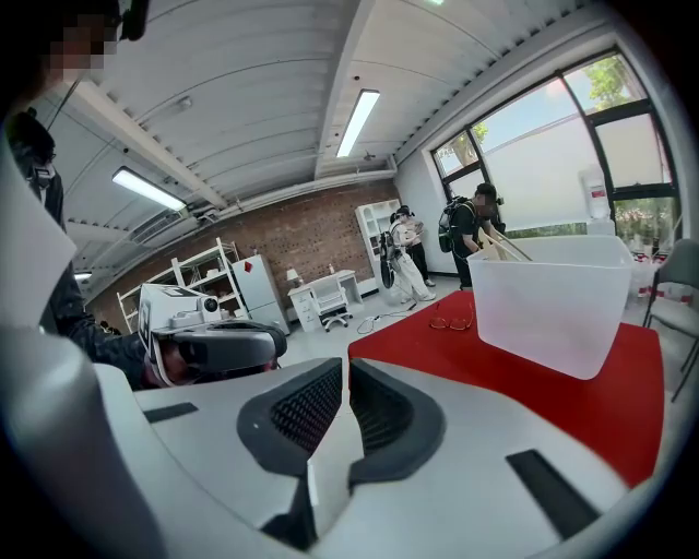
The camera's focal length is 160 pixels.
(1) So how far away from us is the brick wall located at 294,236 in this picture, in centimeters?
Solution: 330.5 cm
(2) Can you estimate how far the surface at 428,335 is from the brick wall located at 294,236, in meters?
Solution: 3.302 m
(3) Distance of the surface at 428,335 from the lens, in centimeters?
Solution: 50.6 cm
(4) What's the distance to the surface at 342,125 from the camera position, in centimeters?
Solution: 189.8 cm
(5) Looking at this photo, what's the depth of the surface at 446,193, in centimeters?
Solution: 282.7 cm
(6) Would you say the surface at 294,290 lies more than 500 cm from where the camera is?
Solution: no
